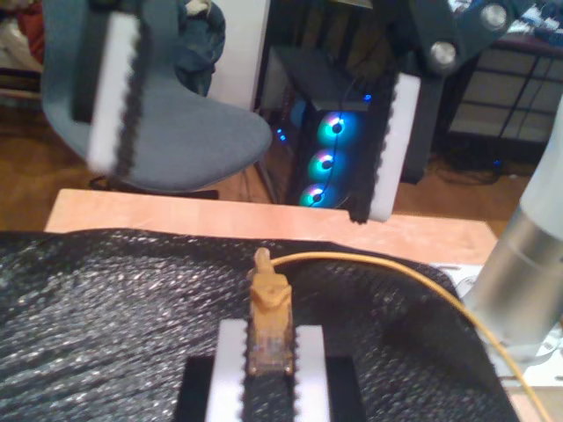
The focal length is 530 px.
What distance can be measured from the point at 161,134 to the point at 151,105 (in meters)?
0.146

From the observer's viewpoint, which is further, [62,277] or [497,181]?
[497,181]

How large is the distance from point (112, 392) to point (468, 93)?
8.449ft

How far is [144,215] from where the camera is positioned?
711mm

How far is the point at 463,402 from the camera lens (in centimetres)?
48.5

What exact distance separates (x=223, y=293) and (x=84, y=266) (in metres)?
0.135

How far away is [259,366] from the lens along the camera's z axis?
125mm

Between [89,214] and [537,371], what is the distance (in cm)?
56.3

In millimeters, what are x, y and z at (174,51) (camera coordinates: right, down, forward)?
(-310, -470, 1551)

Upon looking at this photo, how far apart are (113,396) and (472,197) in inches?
94.40

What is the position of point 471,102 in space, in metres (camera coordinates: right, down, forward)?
(0.942, -0.560, 2.687)

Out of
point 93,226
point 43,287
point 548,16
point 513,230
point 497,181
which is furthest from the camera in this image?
point 497,181

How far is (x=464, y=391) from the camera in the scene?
0.495 meters

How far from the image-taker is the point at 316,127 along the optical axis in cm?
167.9

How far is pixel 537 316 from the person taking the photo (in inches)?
23.08

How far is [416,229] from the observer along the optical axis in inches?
32.37

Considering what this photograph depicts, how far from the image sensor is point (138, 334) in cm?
47.1

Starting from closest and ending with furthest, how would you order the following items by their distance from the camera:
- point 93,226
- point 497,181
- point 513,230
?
point 513,230 < point 93,226 < point 497,181

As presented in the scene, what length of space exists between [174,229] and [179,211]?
3.9cm

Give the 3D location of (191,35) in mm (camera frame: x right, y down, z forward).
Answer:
(-291, -573, 1723)

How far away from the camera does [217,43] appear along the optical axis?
185.4cm

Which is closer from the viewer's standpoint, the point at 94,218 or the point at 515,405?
the point at 515,405

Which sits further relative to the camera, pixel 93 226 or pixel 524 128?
pixel 524 128
